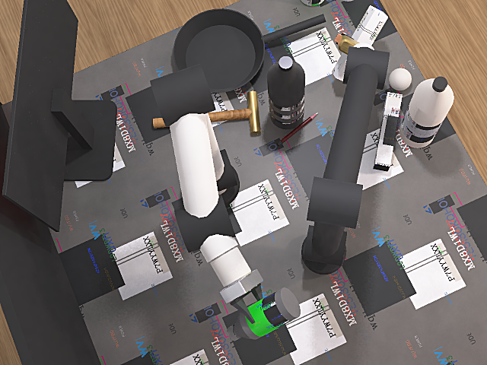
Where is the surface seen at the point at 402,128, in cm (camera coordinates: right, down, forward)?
(39.4, -13.5, 184.2)

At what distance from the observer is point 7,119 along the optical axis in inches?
77.57

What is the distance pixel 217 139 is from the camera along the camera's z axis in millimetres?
1918

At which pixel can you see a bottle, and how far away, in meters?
(426, 112), 1.655 meters

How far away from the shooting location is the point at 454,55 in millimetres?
2703

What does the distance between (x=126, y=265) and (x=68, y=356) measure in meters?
0.355

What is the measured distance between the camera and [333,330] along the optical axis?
177.0cm

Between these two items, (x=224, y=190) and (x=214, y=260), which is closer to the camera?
(x=214, y=260)

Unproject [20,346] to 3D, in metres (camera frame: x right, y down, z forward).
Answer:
(-0.392, 0.288, 1.306)

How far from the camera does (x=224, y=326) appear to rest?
1788 millimetres

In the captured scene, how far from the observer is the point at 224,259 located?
4.794ft

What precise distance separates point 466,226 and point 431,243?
96 millimetres

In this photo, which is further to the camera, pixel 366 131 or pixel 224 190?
pixel 224 190

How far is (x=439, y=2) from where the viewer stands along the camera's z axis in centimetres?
276.3

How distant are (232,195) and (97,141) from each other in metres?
0.387

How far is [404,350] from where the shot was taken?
1.747m

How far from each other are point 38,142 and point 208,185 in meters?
0.409

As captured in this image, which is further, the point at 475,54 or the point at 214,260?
the point at 475,54
